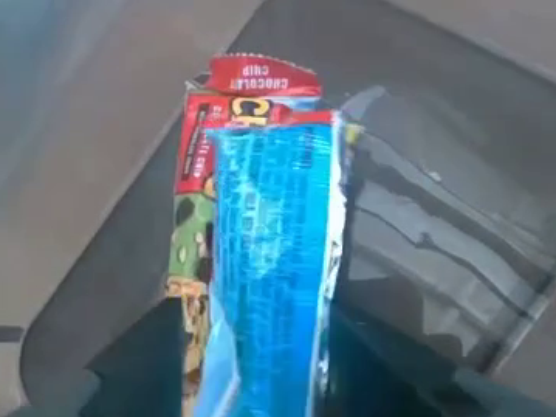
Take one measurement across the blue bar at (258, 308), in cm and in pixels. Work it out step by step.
True size ~ 2.4 cm
Edges: (210, 303), (327, 316)
Size in the image = sqrt((327 - 210)**2 + (316 - 303)**2) = 118 px
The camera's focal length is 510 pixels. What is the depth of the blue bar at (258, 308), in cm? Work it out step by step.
Distance from the camera = focal length * true size / size in the image = 510 * 2.4 / 118 = 10.4 cm
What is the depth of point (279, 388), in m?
0.100
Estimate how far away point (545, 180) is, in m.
0.134
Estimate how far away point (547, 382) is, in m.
0.127
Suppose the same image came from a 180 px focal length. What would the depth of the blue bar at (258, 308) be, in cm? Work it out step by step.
Distance from the camera = focal length * true size / size in the image = 180 * 2.4 / 118 = 3.7 cm
